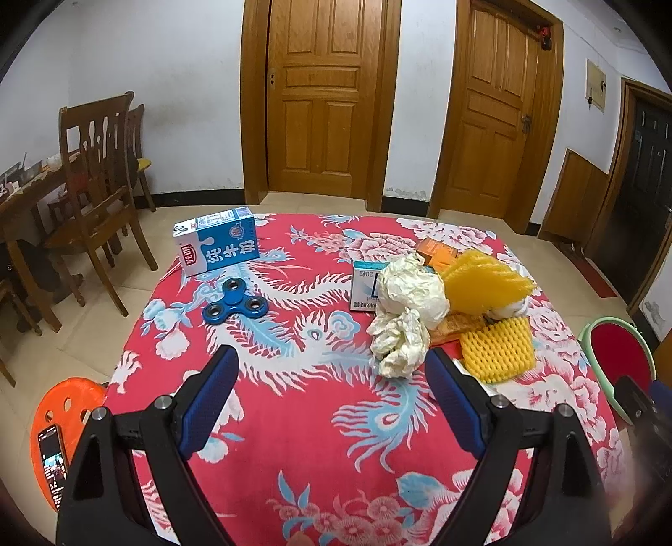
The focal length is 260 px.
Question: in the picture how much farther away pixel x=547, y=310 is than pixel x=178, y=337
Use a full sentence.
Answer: From the camera, pixel x=547, y=310 is more distant than pixel x=178, y=337 by 0.05 metres.

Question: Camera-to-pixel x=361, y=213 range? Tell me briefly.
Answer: The depth of pixel x=361, y=213 is 1.75 metres.

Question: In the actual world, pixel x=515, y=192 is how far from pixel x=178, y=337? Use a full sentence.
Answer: Taking depth into account, pixel x=515, y=192 and pixel x=178, y=337 are 2.45 metres apart.

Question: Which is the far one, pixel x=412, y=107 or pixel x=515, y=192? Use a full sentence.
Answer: Of pixel x=412, y=107 and pixel x=515, y=192, the camera is farther from pixel x=515, y=192.

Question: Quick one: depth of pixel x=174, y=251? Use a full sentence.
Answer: As far as I can tell, pixel x=174, y=251 is 1.31 metres from the camera.

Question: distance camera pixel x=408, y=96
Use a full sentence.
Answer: In this image, the depth of pixel x=408, y=96 is roughly 1.26 metres.

